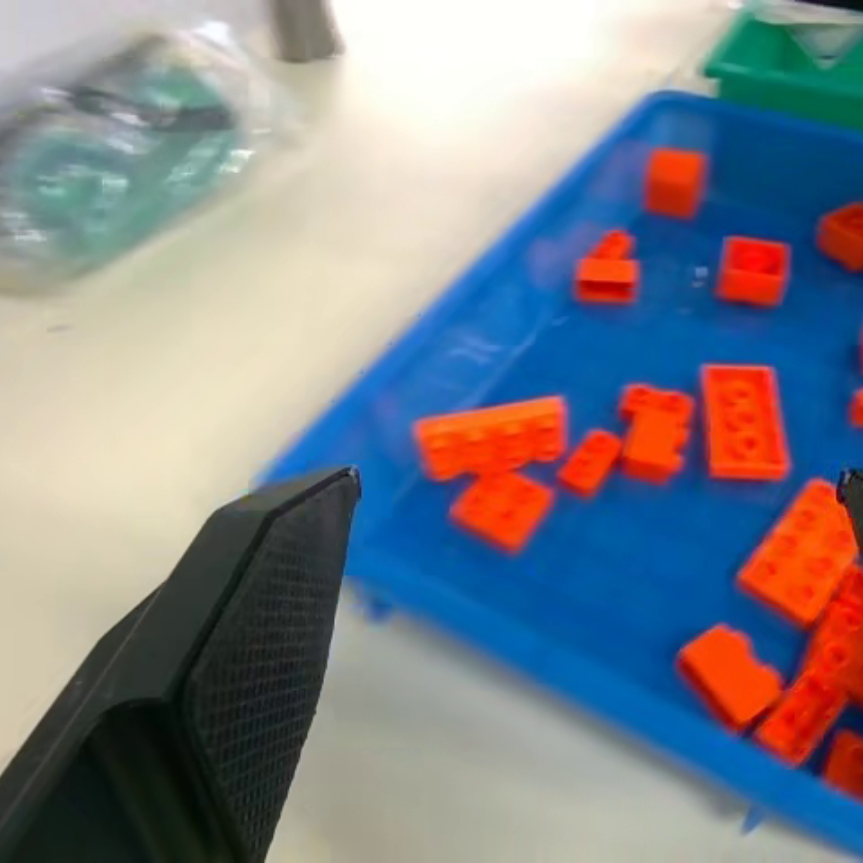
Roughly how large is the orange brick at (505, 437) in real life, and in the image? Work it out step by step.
Actual span ≈ 6.1 cm
Opposite edges: (418, 452), (566, 427)
Span in the image = √((566 - 418)² + (452 - 427)²) = 150 px
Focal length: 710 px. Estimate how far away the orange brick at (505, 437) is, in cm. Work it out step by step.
Distance from the camera = focal length × actual span / span in the image = 710 × 6.1 / 150 = 28.9 cm
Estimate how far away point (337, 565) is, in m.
0.09
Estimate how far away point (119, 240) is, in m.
0.42
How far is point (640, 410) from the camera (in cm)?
31.2
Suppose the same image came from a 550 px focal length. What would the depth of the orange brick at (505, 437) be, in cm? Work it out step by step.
Distance from the camera = focal length × actual span / span in the image = 550 × 6.1 / 150 = 22.4 cm
